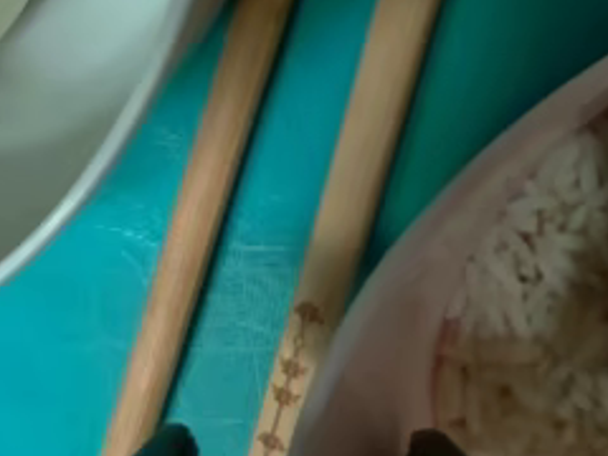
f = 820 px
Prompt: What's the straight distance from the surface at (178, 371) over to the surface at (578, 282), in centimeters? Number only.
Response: 6.3

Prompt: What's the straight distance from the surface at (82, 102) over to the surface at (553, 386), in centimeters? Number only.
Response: 7.5

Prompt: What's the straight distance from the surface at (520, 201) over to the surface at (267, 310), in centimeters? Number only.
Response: 4.2

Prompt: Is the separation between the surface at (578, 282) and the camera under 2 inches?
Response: no

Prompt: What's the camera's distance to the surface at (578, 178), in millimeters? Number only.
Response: 101

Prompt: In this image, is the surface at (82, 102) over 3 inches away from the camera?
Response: yes

